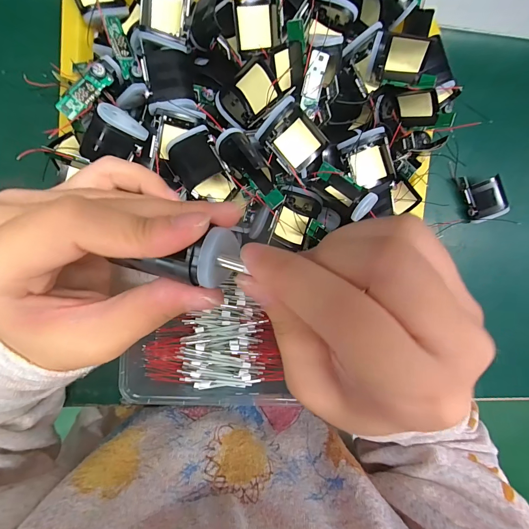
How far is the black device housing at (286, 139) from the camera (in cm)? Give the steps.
Edges: (269, 112), (315, 158)
Real size ≈ 4.7 cm
Apparent size = √((315 − 269)² + (158 − 112)²) = 65 px
Focal length ≈ 310 px
Distance from the camera = focal length × real size ÷ apparent size = 310 × 4.7 ÷ 65 = 22.4 cm
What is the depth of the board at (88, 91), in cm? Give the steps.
Edges: (106, 68), (63, 114)
Real size ≈ 4.4 cm
Apparent size = √((106 − 63)² + (114 − 68)²) = 63 px
Distance from the camera = focal length × real size ÷ apparent size = 310 × 4.4 ÷ 63 = 21.7 cm
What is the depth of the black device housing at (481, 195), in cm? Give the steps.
Edges: (464, 177), (476, 222)
Real size ≈ 5.0 cm
Apparent size = √((476 − 464)² + (222 − 177)²) = 47 px
Distance from the camera = focal length × real size ÷ apparent size = 310 × 5.0 ÷ 47 = 33.0 cm
